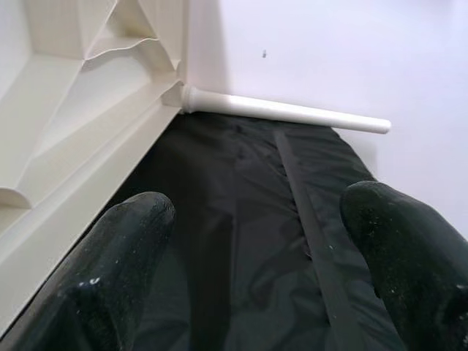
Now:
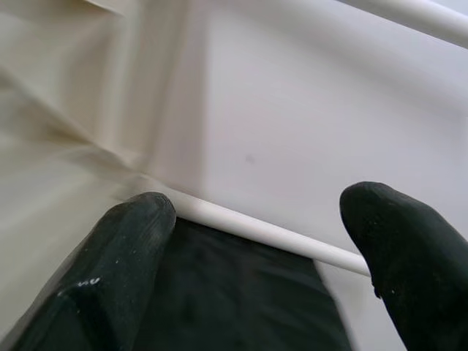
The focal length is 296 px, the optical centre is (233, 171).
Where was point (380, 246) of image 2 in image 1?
on the gripper
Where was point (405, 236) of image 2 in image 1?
on the gripper
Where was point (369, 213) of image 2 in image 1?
on the gripper
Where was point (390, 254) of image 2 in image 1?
on the gripper
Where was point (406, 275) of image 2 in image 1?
on the gripper
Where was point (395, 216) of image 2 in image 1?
on the gripper
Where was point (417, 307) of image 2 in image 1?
on the gripper
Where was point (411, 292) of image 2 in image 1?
on the gripper
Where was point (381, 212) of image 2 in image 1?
on the gripper
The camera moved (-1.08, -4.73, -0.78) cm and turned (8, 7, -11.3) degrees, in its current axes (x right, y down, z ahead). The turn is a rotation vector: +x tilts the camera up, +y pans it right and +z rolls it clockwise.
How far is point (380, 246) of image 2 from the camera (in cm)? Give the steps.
Match in image 1: it moves with the camera, so can't triangulate
Depth ≈ 8.0 cm
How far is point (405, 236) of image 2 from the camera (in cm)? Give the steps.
Match in image 1: it moves with the camera, so can't triangulate
Depth ≈ 7.1 cm
